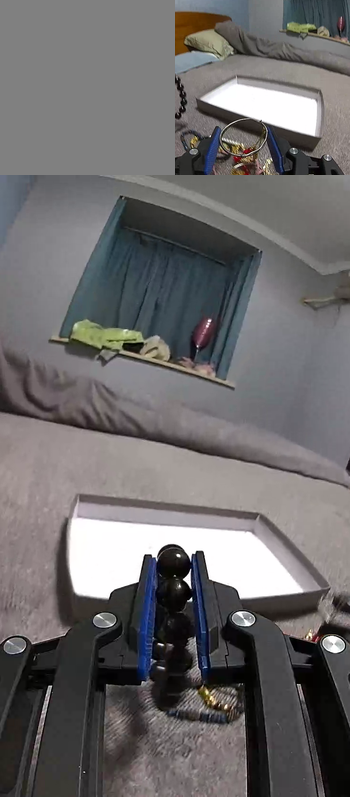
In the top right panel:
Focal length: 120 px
**Which is closer to where the photo was taken from, the point at [246, 13] or the shallow grey box at [319, 109]?**
shallow grey box at [319, 109]

**Which is closer to where the photo was taken from, the point at [177, 143] or the point at [325, 93]?**
point at [177, 143]

**Which is closer to where the photo was taken from, the point at [263, 57] or the point at [237, 93]?**
point at [237, 93]

**Which is closer to where the photo was taken from, the point at [294, 115] or the point at [258, 68]?**
point at [294, 115]

**What's the as-the-crow-flies distance from the point at [325, 93] to the shallow grey box at [319, 109] in meters? Roughly is fine. Number only.**
0.18

